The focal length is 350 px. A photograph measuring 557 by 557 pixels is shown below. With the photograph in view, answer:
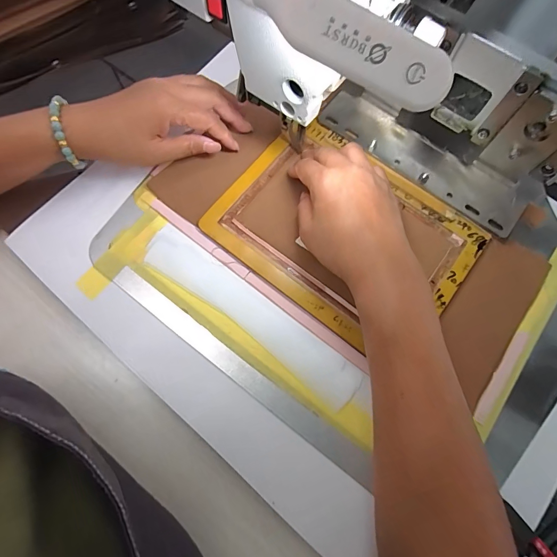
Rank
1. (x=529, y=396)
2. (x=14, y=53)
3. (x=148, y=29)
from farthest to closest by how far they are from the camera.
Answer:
1. (x=148, y=29)
2. (x=14, y=53)
3. (x=529, y=396)

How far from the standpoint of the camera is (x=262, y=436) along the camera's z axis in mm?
290

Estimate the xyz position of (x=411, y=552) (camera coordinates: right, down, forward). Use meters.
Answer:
(0.078, 0.160, 0.205)

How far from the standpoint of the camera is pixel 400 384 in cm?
22.8

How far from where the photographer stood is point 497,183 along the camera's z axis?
34.5 cm

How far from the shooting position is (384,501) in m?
0.225

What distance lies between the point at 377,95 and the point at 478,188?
140 millimetres

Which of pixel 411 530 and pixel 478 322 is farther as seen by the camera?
pixel 478 322

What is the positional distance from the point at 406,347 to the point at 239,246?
6.92 inches

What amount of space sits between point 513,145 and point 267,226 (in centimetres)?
23.3

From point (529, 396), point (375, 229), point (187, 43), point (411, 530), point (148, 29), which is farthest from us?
point (187, 43)

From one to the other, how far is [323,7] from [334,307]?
215 millimetres

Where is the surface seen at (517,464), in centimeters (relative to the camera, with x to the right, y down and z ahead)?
(19.3, 15.0, 28.4)

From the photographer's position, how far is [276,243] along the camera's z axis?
0.334 m

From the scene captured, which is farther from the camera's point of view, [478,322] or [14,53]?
[14,53]

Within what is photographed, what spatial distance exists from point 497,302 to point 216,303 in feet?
0.858

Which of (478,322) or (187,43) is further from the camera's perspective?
(187,43)

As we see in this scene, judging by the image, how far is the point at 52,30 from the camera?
42.5 cm

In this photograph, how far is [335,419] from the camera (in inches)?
11.43

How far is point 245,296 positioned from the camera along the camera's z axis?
32.3cm

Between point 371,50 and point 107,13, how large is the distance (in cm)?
43.4

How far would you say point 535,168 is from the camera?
1.048 ft

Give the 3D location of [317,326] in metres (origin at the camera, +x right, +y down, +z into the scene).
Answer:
(0.034, 0.042, 0.312)
